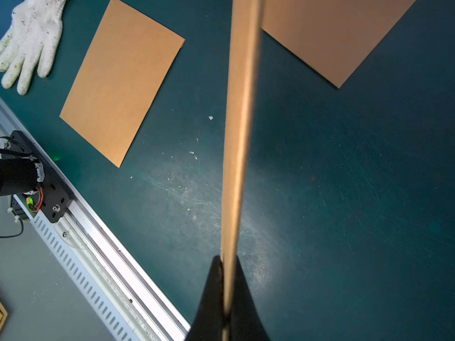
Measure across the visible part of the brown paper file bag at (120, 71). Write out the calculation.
Real size ≈ 23.6 cm
Endpoints: (86, 139), (148, 18)
Apparent size = √((148 − 86)² + (139 − 18)²) = 136 px
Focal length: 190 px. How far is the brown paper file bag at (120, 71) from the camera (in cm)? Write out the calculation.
Distance from the camera = focal length × real size / apparent size = 190 × 23.6 / 136 = 33.0 cm
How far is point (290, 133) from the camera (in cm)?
27.0
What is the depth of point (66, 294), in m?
0.371
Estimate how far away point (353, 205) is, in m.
0.249
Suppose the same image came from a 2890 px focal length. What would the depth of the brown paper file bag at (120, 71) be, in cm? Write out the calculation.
Distance from the camera = focal length × real size / apparent size = 2890 × 23.6 / 136 = 501.5 cm
